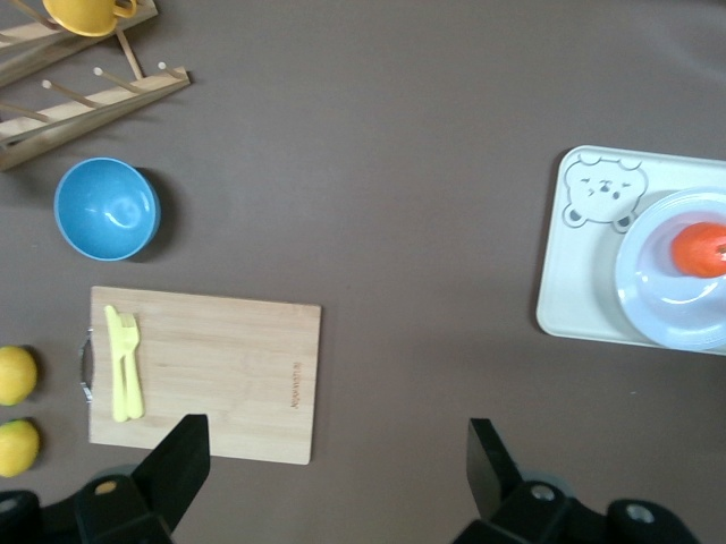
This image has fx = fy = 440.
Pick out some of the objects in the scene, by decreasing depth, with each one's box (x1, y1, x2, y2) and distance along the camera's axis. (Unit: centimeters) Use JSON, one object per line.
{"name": "wooden cutting board", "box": [90, 287, 321, 465], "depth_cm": 63.2}
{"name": "yellow knife", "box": [104, 305, 128, 423], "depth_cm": 62.7}
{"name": "yellow fork", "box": [119, 313, 144, 419], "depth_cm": 62.6}
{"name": "white plate", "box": [615, 188, 726, 350], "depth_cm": 62.2}
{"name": "yellow lemon", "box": [0, 346, 37, 406], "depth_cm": 61.3}
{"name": "blue bowl", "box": [54, 158, 160, 261], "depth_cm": 61.0}
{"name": "white tray", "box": [537, 146, 726, 347], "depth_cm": 60.7}
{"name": "orange tomato", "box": [670, 222, 726, 278], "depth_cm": 55.7}
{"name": "wooden mug rack", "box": [0, 0, 191, 171], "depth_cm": 55.1}

